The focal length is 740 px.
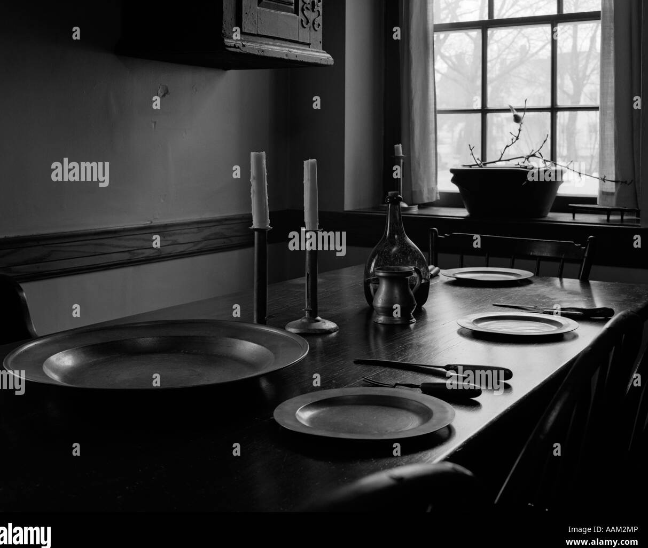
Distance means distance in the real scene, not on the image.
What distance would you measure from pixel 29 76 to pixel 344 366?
5.19ft

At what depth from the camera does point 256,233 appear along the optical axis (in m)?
1.46

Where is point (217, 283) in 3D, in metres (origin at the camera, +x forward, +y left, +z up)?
(3.21, 0.46, -0.04)

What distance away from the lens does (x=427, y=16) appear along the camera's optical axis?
3.39 m

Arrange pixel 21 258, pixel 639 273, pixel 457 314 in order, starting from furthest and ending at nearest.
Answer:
1. pixel 639 273
2. pixel 21 258
3. pixel 457 314

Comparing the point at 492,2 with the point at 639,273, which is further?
the point at 492,2

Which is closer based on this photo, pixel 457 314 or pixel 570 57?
pixel 457 314

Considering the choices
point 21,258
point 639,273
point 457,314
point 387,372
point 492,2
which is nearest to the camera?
point 387,372

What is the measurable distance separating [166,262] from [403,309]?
4.91 ft

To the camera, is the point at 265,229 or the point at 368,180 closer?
the point at 265,229

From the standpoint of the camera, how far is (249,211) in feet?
10.9

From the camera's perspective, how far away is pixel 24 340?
1601 millimetres

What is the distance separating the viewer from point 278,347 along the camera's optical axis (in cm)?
132

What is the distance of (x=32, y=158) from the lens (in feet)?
7.65

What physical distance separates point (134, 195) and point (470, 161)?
1.58 m

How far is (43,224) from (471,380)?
168 centimetres

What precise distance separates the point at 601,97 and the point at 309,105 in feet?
4.24

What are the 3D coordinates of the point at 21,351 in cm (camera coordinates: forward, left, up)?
(123, 50, -13)

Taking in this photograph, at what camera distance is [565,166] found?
3.23 meters

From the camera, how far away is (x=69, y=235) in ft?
8.09

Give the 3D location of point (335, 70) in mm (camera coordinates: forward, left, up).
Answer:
(3394, -51, 933)

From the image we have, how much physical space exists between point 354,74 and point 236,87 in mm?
581

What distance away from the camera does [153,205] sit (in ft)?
9.25
